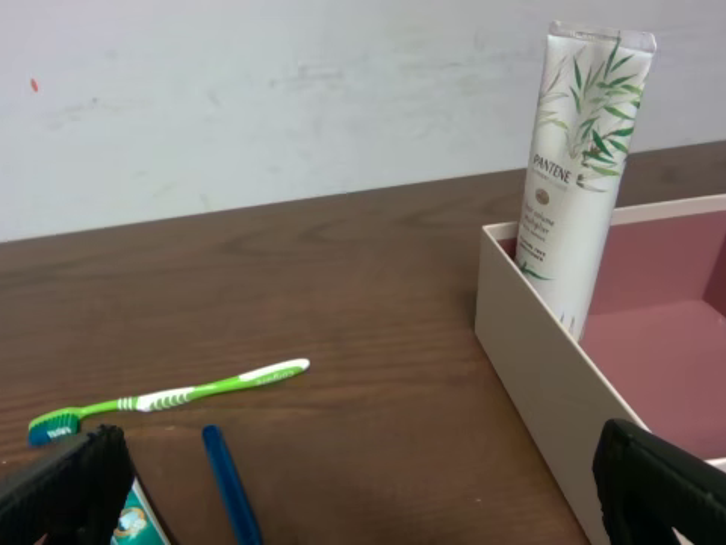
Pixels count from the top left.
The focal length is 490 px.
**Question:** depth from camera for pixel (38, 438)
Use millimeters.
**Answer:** 303 millimeters

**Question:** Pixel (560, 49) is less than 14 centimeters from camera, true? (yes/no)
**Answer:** no

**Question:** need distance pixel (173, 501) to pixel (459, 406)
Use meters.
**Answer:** 0.180 meters

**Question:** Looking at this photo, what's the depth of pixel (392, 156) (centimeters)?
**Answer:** 61.1 centimeters

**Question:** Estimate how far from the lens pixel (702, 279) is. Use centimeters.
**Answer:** 38.0 centimeters

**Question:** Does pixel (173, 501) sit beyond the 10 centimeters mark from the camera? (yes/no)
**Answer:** yes

